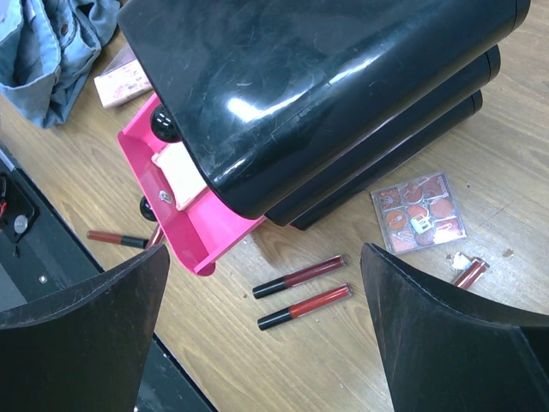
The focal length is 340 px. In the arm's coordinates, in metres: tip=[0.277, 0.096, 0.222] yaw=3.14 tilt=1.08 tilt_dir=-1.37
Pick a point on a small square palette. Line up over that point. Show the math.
Small square palette: at (416, 210)
Where the gripper would land: (343, 260)
Error right in the picture ≈ 0.071 m
Error up in the picture ≈ 0.045 m
Picture right, in the arm's axes = (cos(yaw), sin(yaw)) = (cos(3.14), sin(3.14)) = (-1.000, 0.002)
Picture up, in the arm's axes = (-sin(yaw), cos(yaw)) = (-0.002, -1.000)
Move = error right * picture right + error up * picture up = 0.071 * (-1.000, 0.002) + 0.045 * (-0.002, -1.000) = (-0.071, -0.045) m
Goal = tip + move = (0.277, 0.096) + (-0.071, -0.045) = (0.206, 0.051) m
Distance to move = sqrt((-0.071)^2 + (-0.045)^2) = 0.084 m
Lined up before moving (within 0.02 m)? 0.084 >= 0.02, so no
